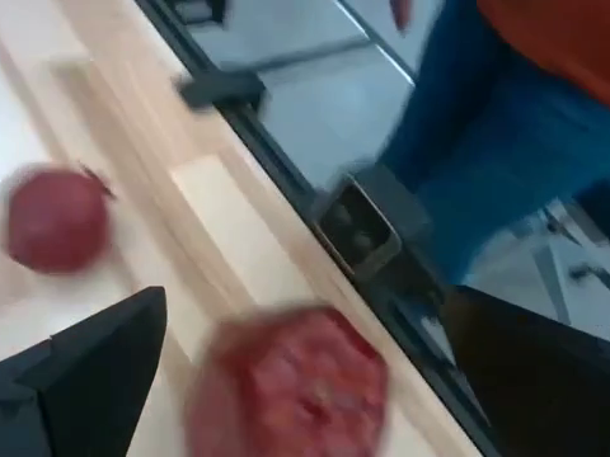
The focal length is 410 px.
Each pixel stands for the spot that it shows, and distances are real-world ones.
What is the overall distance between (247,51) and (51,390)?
1.74 meters

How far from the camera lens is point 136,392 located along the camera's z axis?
84 mm

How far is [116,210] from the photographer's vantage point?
21.2cm

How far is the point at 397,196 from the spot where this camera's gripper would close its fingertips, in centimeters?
11.6

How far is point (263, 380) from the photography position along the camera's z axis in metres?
0.12

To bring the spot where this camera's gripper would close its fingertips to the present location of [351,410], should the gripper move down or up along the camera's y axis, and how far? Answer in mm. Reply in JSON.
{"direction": "down", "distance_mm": 33}

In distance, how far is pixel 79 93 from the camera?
0.24 meters

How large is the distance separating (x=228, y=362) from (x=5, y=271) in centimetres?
12.6

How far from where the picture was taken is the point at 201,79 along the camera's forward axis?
0.28m

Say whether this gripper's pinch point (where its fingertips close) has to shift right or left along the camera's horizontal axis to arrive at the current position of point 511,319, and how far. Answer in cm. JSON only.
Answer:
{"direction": "right", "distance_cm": 4.0}

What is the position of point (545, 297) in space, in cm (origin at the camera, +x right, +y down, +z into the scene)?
(76.7, 22.2, 136.2)

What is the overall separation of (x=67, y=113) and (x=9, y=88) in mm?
36

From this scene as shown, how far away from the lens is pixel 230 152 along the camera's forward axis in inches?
10.12

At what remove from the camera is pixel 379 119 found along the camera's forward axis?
166.6 cm

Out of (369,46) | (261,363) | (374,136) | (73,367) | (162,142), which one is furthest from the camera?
(369,46)

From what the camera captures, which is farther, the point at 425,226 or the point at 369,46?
the point at 369,46

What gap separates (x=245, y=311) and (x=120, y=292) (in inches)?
2.45

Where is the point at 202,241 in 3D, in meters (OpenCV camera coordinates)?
(-0.056, 0.007, 0.220)

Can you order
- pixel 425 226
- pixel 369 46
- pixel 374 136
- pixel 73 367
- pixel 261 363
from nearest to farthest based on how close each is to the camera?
pixel 73 367, pixel 261 363, pixel 425 226, pixel 374 136, pixel 369 46

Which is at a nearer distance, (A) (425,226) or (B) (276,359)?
(B) (276,359)

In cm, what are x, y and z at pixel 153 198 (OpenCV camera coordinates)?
(-8.4, -1.7, 22.3)

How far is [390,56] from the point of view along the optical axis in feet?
6.28

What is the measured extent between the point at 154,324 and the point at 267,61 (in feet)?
5.53

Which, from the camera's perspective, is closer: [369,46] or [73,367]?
[73,367]

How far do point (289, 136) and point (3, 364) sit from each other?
56.77 inches

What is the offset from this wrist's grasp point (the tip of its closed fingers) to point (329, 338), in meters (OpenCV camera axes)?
(0.005, 0.013, 0.016)

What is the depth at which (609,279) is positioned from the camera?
1.53 meters
